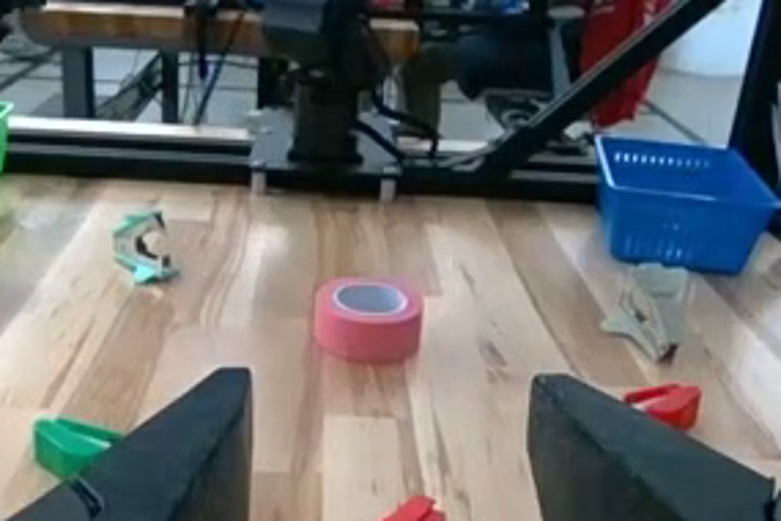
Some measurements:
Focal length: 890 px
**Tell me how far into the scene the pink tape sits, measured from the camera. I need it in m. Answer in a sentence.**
The camera is separated from the pink tape by 0.510 metres.

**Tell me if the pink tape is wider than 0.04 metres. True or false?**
true

